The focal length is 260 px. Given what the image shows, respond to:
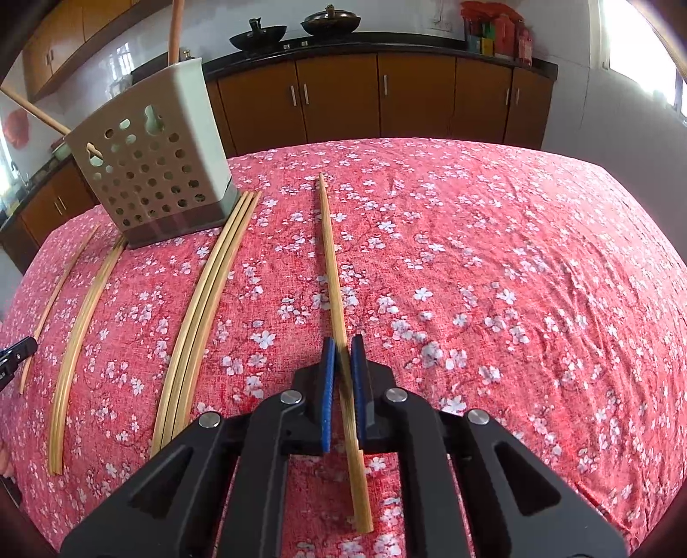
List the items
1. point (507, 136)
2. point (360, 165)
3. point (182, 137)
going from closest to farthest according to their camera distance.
point (182, 137) → point (360, 165) → point (507, 136)

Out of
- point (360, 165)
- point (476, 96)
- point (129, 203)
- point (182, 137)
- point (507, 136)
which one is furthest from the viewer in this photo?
point (507, 136)

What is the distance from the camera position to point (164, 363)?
131 millimetres

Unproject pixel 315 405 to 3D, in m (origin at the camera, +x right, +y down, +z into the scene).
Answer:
(-0.008, 0.037, 0.072)

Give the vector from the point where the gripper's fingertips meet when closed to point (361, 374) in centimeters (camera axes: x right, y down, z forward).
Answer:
(0.5, -0.4, -4.3)

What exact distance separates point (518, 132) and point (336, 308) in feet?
5.93

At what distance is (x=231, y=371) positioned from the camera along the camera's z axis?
0.421 ft

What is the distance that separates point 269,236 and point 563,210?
0.972 feet

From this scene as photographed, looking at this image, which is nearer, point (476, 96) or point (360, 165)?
point (360, 165)

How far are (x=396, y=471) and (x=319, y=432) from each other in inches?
2.35

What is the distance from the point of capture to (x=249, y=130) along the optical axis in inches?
44.63

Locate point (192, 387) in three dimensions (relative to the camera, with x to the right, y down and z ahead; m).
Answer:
(-0.083, 0.060, 0.120)

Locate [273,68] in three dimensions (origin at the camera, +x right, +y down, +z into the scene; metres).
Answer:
(-0.321, -0.969, 0.908)

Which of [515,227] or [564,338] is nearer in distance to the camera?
[564,338]

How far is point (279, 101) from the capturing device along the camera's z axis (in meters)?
1.04

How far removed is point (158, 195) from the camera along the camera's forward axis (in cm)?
17.8

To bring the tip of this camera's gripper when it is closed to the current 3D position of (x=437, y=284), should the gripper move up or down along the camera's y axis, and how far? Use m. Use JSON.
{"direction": "up", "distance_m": 0.033}

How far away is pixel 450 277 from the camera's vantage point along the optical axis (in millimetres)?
158

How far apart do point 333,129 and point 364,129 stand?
0.16m

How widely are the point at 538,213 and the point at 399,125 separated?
4.134ft

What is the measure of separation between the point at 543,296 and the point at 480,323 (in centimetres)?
5.8

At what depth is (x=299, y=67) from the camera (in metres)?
0.93

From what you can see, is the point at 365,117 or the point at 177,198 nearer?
the point at 177,198

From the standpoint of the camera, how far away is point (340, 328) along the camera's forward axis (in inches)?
5.41

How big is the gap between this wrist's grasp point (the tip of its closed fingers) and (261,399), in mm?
49

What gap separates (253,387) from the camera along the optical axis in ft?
0.40

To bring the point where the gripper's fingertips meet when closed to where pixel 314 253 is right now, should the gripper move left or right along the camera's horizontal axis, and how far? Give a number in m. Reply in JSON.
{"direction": "left", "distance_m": 0.021}
